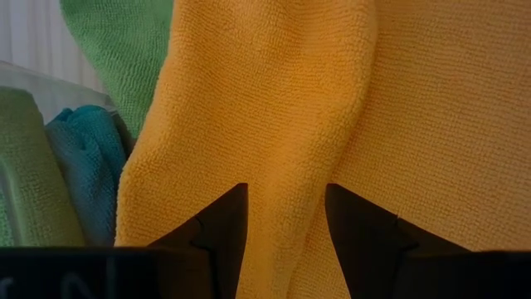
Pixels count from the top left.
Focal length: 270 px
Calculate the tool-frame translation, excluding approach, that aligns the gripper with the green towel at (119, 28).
0.093 metres left, 0.069 metres up

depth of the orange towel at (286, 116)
0.117 metres

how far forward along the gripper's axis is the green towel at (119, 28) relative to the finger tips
0.066 metres

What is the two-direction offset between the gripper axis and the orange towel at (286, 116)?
0.002 metres left, 0.030 metres up

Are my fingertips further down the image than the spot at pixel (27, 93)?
yes

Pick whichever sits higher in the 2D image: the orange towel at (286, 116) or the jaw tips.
the orange towel at (286, 116)

